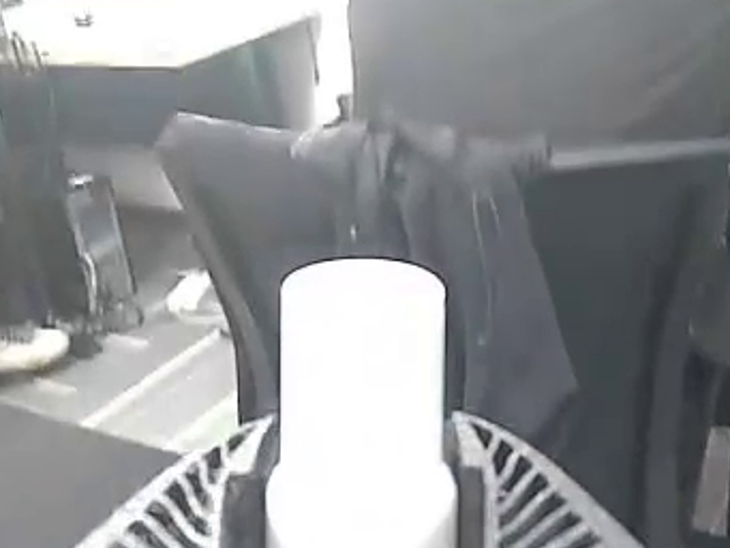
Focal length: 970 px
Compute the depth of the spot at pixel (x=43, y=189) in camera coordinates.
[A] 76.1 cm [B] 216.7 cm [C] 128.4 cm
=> B
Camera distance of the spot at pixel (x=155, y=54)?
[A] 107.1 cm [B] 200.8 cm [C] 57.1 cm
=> B
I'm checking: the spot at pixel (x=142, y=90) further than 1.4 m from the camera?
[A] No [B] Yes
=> B
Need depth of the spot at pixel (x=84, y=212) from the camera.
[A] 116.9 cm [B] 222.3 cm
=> B
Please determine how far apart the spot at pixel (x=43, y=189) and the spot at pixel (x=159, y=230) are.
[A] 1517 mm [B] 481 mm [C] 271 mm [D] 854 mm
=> B
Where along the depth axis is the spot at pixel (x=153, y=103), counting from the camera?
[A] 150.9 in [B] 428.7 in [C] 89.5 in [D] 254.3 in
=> C
